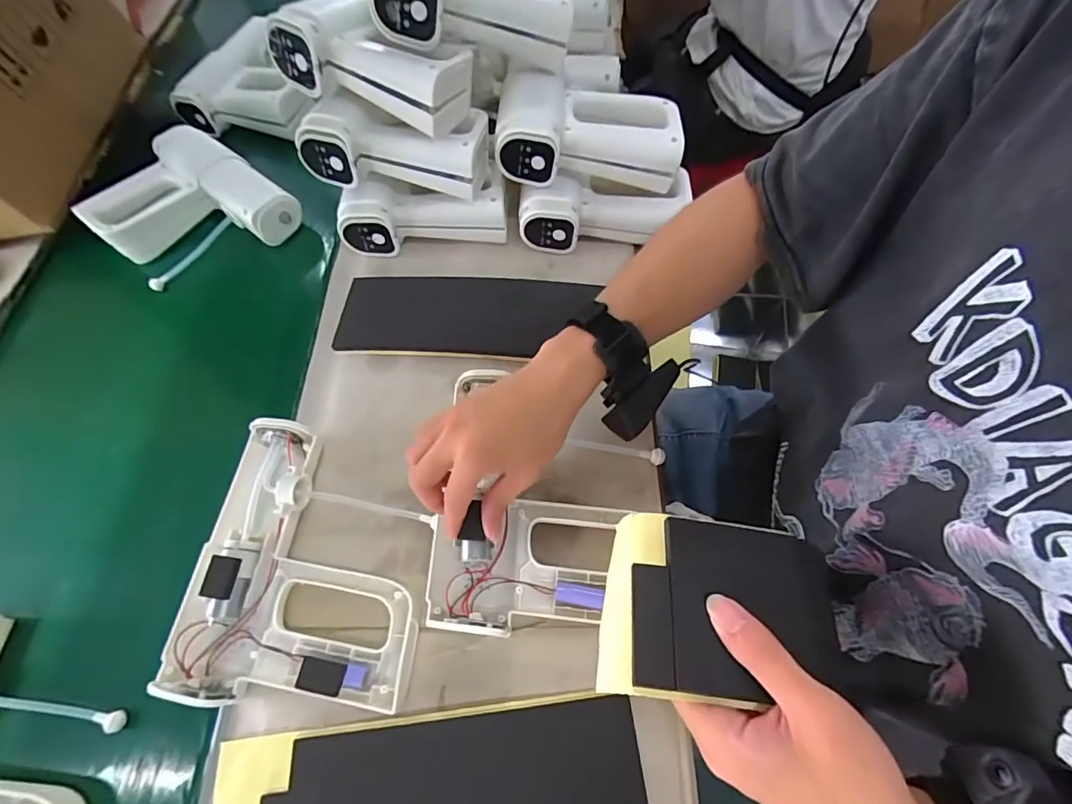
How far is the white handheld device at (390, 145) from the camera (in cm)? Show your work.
Edge pixels: (295, 133), (490, 161)
Actual span ≈ 20.0 cm
Span in pixels = √((490 - 295)² + (161 - 133)²) = 197 px
Focal length ≈ 490 px
Depth = focal length × actual span / span in pixels = 490 × 20.0 / 197 = 49.7 cm
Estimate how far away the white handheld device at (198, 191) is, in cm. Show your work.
Edge pixels: (152, 142), (284, 242)
Actual span ≈ 20.0 cm
Span in pixels = √((284 - 152)² + (242 - 142)²) = 166 px
Depth = focal length × actual span / span in pixels = 490 × 20.0 / 166 = 59.0 cm
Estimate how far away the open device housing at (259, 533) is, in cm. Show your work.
Edge pixels: (283, 418), (283, 691)
Actual span ≈ 21.9 cm
Span in pixels = 691 - 418 = 273 px
Depth = focal length × actual span / span in pixels = 490 × 21.9 / 273 = 39.3 cm
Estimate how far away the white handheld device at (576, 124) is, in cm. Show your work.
Edge pixels: (497, 118), (682, 155)
Actual span ≈ 19.2 cm
Span in pixels = √((682 - 497)² + (155 - 118)²) = 189 px
Depth = focal length × actual span / span in pixels = 490 × 19.2 / 189 = 49.8 cm
